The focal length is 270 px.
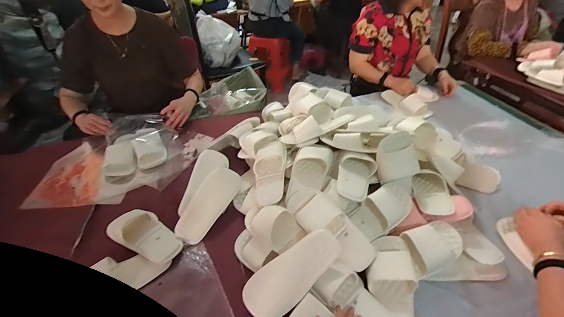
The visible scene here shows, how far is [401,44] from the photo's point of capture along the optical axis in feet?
4.098

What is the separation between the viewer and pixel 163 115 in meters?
1.038

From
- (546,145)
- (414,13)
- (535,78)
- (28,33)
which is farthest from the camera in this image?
(28,33)

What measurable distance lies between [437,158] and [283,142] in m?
0.427

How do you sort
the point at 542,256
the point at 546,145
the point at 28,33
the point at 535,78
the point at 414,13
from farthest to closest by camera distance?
the point at 28,33 > the point at 414,13 > the point at 535,78 > the point at 546,145 > the point at 542,256

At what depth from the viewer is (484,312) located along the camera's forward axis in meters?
0.574

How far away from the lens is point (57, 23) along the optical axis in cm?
195.9

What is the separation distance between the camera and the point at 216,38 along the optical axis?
1927 millimetres

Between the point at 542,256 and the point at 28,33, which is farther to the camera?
the point at 28,33

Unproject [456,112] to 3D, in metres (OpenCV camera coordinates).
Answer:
(0.707, -0.187, 1.107)

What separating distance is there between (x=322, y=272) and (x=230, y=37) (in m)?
1.823

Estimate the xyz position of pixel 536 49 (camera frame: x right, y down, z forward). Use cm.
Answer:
(112.7, -48.4, 121.1)

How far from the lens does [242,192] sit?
2.628 ft

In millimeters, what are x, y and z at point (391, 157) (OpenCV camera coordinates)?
(282, -3, 706)

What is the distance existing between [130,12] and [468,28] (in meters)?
1.639

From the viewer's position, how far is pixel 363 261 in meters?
0.620

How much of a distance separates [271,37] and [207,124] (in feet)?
5.092

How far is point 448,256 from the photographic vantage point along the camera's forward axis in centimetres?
59.9

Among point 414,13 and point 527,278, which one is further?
point 414,13

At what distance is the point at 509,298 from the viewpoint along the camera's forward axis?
0.589m

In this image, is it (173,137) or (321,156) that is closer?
(321,156)

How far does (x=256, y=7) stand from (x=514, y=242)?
7.236 feet

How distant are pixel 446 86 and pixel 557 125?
41.5cm
